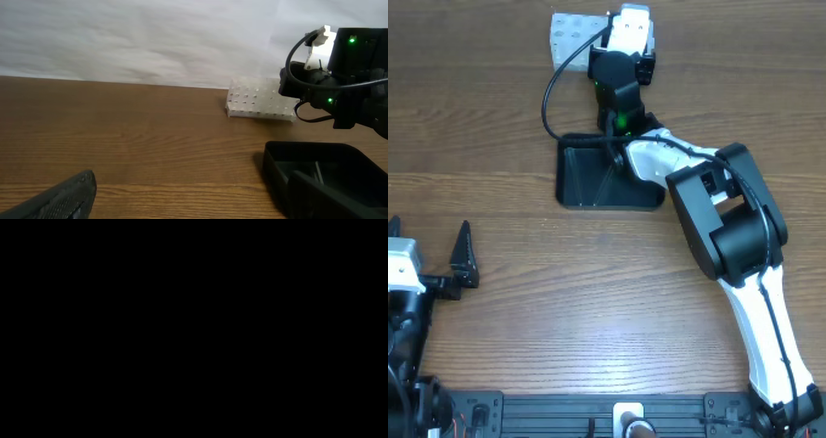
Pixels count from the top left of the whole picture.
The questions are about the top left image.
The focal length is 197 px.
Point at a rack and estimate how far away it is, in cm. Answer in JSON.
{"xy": [260, 102], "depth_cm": 48.7}
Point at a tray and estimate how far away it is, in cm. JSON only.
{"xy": [315, 167], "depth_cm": 36.2}
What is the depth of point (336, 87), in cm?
27.3
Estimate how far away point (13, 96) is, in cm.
49.5
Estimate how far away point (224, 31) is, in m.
0.562
